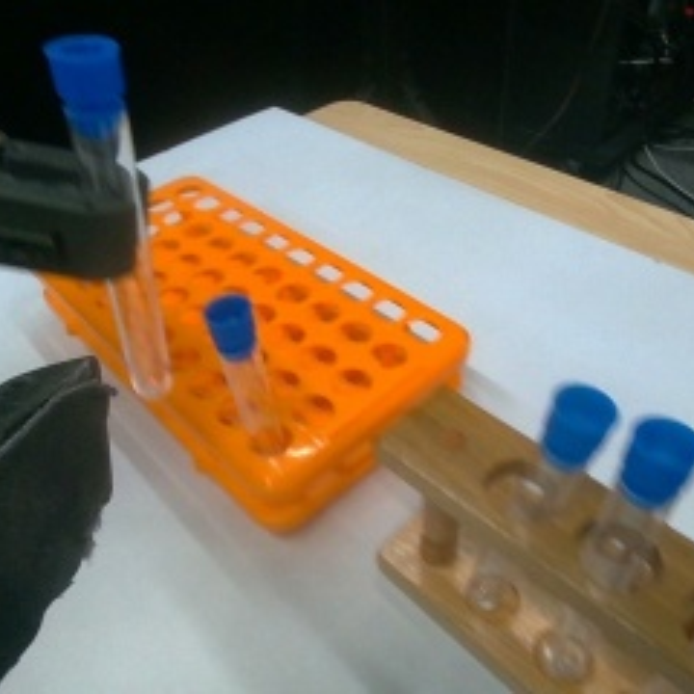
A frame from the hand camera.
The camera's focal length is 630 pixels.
1. Please give distance of the orange rack at pixel 365,351 from the blue-capped tube at pixel 82,53. I need it in centimetres. Number only.
17.3
2. How far is the orange rack from me, looking through this camera, in centimetres? Number only.
28.6
3. how wide would u say the blue cap at pixel 582,417 is
I need it in centimetres. Number only.
1.4
